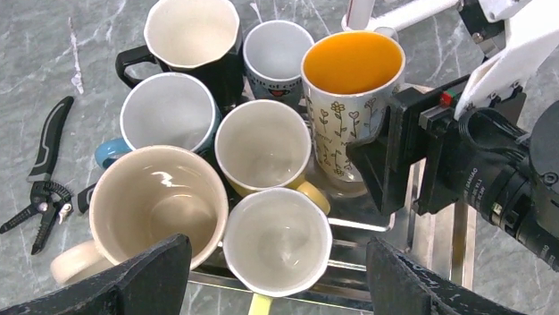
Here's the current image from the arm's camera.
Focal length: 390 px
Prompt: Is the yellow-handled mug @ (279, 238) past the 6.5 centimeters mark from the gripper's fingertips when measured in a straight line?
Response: yes

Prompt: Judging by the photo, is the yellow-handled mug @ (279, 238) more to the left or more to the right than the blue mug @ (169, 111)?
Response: right

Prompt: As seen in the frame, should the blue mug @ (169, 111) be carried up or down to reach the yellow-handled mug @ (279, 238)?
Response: down

